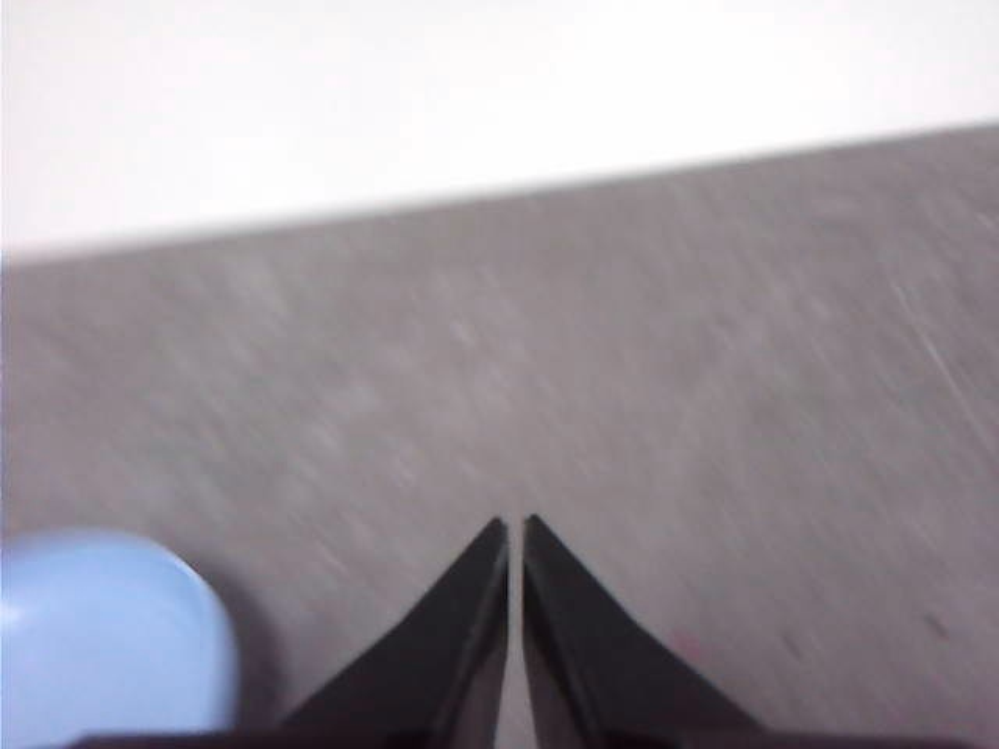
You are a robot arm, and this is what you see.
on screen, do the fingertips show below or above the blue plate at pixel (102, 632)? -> above
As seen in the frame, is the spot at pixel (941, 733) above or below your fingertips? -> below
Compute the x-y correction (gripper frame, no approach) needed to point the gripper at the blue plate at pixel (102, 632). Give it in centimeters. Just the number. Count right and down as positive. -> -17.6, 14.1
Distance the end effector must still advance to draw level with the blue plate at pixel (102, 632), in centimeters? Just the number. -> 13.7
